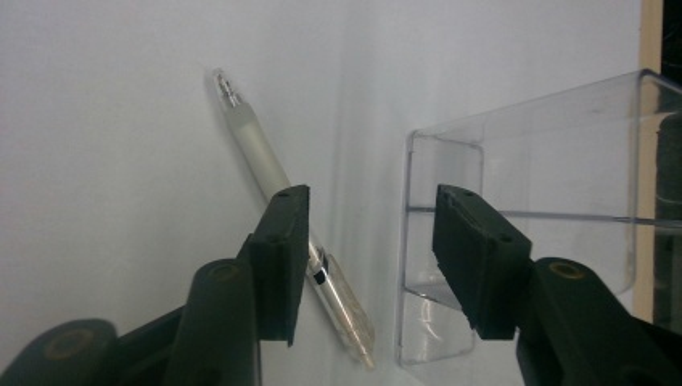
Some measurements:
> Need the camera-distance difference: the surface at (626,44) minus the surface at (365,343). Report lengths in inches. Number only.
6
> From this vantage point, how far off is the surface at (644,351) (inches)? Number only.
2
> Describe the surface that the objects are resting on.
The objects are on a plain, whitish-grey surface.
> depth of the surface at (465,68) relative to the surface at (127,296), how much more
Report lengths in inches. Number only.
3
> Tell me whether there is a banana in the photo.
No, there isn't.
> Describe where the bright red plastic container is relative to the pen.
The container is clear, not red; it's right of the pen.
> i need the depth for the pen at (266,164)
Report lengths in inches. Number only.
6
